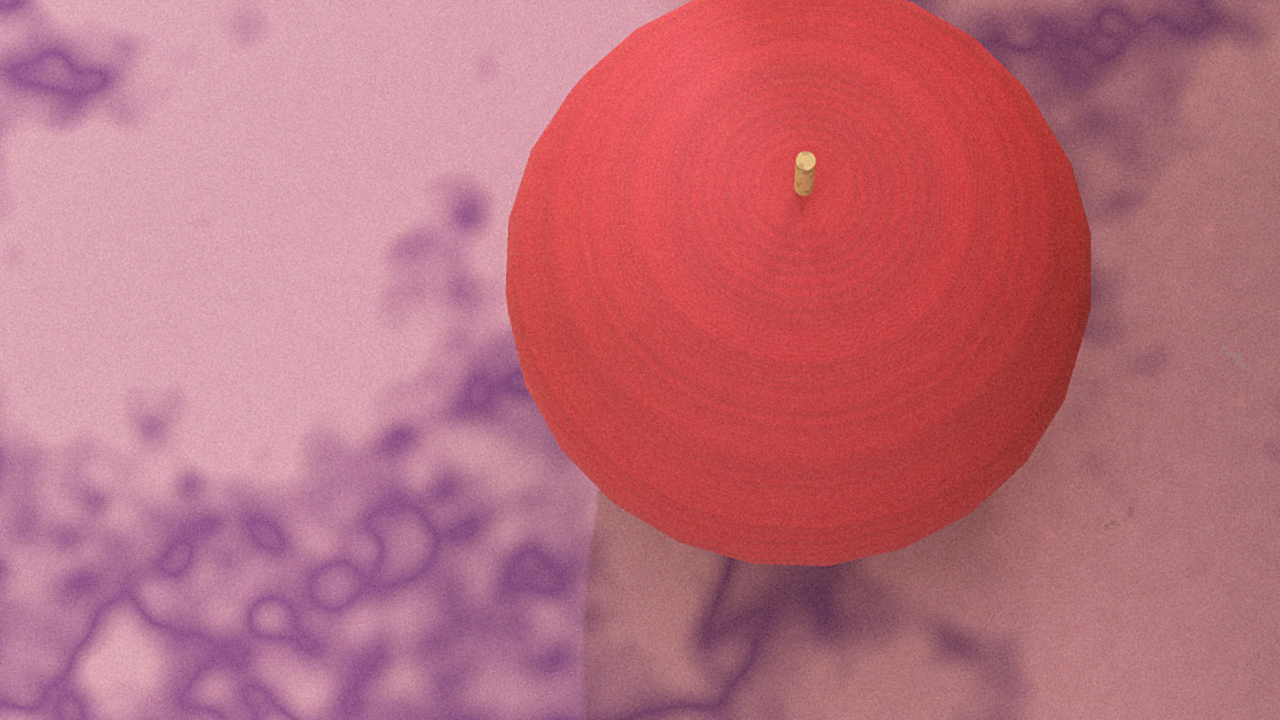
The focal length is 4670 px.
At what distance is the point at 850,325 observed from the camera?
0.601 m

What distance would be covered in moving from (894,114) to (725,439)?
0.157 ft

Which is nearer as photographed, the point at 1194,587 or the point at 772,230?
the point at 772,230

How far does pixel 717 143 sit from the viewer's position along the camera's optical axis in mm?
607

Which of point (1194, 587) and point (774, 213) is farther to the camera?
point (1194, 587)

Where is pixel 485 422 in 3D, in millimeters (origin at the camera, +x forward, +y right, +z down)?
(672, -22, 9)

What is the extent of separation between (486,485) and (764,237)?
8.4cm

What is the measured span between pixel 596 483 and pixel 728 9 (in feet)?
0.219

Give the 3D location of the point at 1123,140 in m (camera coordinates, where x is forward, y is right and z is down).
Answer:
(0.683, 0.071, -0.032)

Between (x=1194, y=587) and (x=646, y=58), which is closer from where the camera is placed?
(x=646, y=58)

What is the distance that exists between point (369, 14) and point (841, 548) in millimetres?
121

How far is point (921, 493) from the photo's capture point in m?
0.617

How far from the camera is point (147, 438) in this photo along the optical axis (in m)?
0.672

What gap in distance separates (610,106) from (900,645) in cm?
9.5

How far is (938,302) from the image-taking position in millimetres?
604

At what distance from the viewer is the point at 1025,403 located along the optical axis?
618 millimetres

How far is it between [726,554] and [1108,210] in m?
0.089

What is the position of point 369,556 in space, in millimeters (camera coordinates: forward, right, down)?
(666, -39, 28)

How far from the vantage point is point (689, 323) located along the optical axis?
604mm

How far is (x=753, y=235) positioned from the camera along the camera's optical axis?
602 mm

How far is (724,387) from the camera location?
60.4cm
